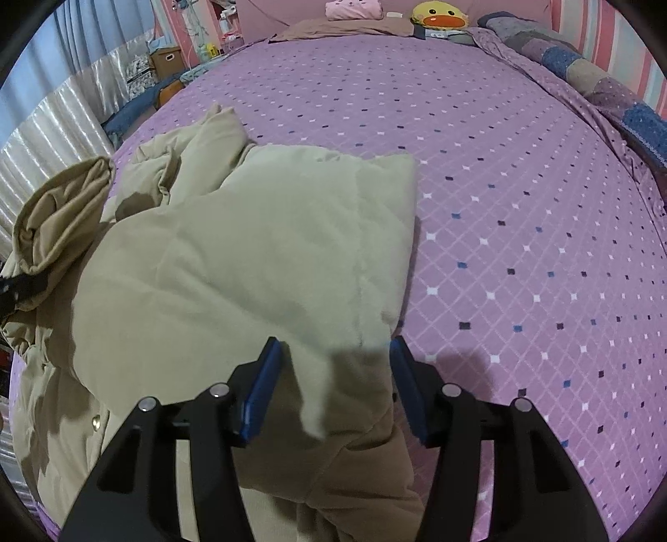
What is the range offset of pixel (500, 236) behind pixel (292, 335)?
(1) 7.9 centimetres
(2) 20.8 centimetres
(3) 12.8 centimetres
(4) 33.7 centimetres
1

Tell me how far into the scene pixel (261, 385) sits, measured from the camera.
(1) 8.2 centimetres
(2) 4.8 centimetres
1

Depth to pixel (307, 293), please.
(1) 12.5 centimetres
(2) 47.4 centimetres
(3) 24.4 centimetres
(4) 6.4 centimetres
1

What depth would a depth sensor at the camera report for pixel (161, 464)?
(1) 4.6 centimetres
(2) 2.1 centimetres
1

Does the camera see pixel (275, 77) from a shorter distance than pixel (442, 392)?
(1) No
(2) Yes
1

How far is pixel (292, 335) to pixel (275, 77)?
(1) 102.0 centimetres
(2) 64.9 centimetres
2

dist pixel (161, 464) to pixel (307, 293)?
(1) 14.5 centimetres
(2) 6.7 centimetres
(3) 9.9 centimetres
3

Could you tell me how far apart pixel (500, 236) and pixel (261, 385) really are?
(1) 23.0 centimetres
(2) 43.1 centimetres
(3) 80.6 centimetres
1

